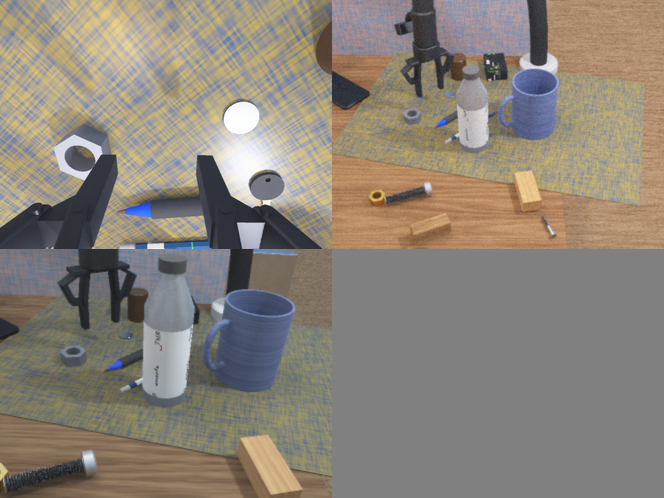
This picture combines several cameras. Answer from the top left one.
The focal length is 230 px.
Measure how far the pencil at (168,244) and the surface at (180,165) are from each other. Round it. About 8 centimeters.
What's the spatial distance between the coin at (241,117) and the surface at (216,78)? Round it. About 3 centimeters.
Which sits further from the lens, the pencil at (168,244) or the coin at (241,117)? The pencil.
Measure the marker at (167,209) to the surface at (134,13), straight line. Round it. About 14 centimeters.
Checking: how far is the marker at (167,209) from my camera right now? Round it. About 18 centimeters.
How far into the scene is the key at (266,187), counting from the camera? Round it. About 18 centimeters.
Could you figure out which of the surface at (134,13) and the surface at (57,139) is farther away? The surface at (57,139).
